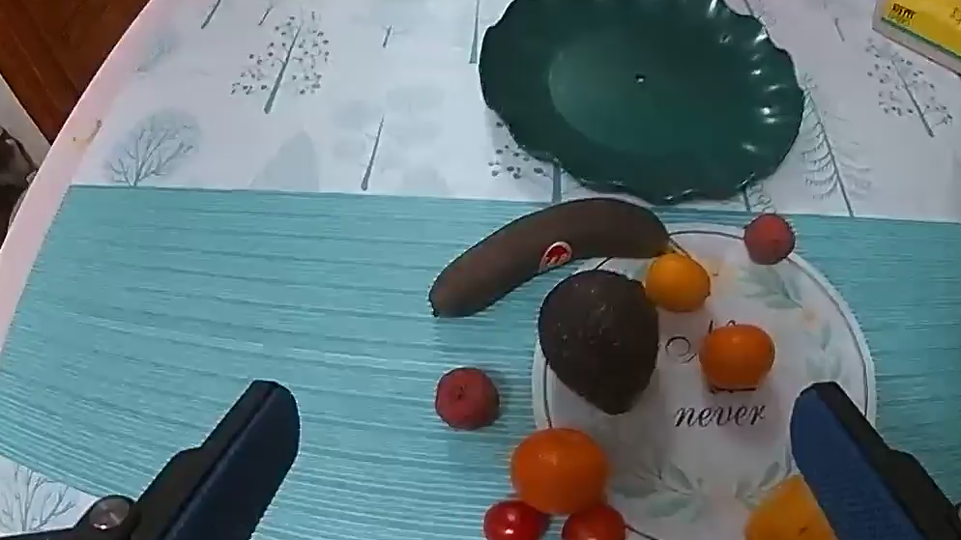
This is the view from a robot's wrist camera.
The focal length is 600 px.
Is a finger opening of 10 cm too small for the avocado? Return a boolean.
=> false
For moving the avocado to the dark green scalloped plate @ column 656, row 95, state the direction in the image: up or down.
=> up
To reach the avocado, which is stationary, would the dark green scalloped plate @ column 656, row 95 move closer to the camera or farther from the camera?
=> closer
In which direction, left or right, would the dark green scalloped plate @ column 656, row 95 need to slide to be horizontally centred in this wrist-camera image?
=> left
